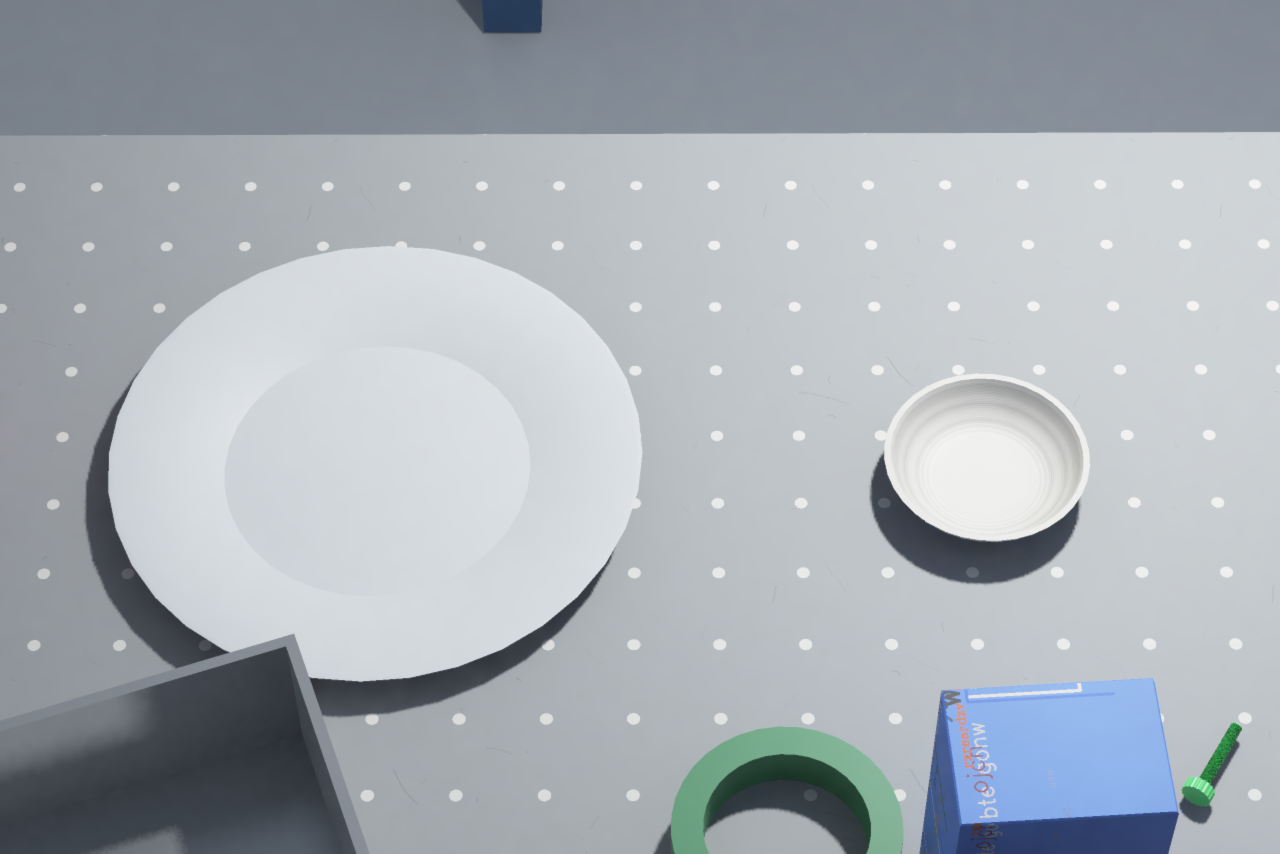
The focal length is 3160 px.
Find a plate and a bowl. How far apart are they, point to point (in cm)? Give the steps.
Plate: at (375, 461), depth ≈ 157.3 cm
Bowl: at (987, 457), depth ≈ 157.2 cm
Difference across the image ≈ 30.5 cm
Depth difference = 157.3 − 157.2 = 0.1 cm
Straight-line distance = √(difference across the image² + depth difference²) = √(30.5² + 0.1²) = 30.5 cm
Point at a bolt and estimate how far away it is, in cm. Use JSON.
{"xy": [1202, 785], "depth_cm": 145.0}
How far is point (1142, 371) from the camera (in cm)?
160.8
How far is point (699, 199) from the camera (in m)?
1.68
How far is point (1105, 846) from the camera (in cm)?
131.2
